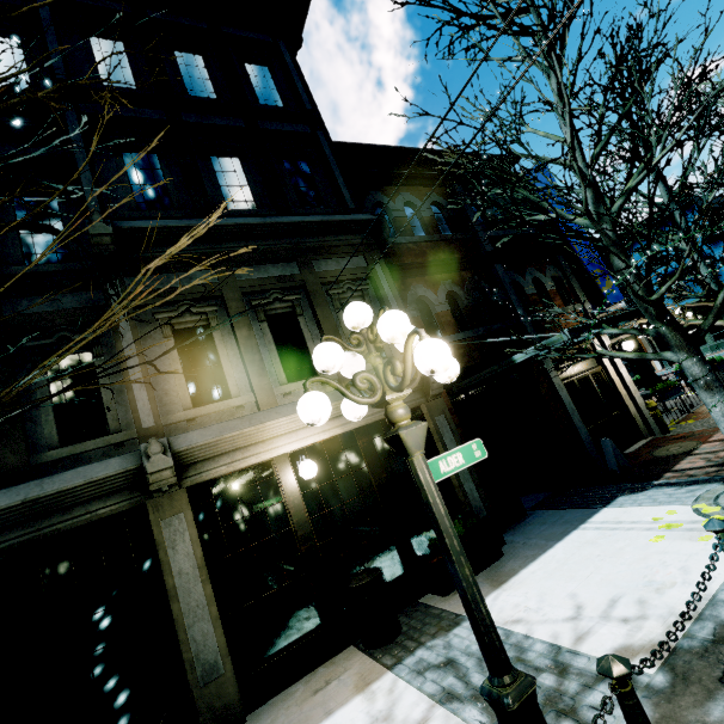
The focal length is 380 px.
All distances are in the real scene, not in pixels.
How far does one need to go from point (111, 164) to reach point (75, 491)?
18.8ft

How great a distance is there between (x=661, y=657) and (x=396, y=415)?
93.6 inches

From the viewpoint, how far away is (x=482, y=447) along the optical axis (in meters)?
3.19

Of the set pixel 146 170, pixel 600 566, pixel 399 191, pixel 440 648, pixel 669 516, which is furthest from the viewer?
pixel 399 191

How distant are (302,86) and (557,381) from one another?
9.98 m

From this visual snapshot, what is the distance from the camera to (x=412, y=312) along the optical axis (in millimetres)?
9017

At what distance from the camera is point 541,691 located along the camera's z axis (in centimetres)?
352

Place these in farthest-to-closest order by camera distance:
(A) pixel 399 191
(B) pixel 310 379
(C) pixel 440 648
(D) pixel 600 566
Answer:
(A) pixel 399 191
(D) pixel 600 566
(C) pixel 440 648
(B) pixel 310 379

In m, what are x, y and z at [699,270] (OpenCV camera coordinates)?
(7.58, -2.05, 8.74)

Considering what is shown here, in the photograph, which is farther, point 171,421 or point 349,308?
point 171,421

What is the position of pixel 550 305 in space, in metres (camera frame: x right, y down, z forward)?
(5.68, -1.72, 11.68)

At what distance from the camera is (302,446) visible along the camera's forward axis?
20.8 feet

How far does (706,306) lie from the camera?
28034mm

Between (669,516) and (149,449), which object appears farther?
(669,516)

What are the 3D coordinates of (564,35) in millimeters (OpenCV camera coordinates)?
(3070, -4961, 5866)

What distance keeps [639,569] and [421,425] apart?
4.20 m

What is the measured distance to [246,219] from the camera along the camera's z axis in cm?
731

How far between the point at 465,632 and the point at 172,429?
493cm

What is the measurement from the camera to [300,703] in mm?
4732

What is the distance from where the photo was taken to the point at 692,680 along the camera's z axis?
307cm

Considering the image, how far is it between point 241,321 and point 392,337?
4660 millimetres

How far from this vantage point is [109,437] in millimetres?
5577

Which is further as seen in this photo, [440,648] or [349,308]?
[440,648]
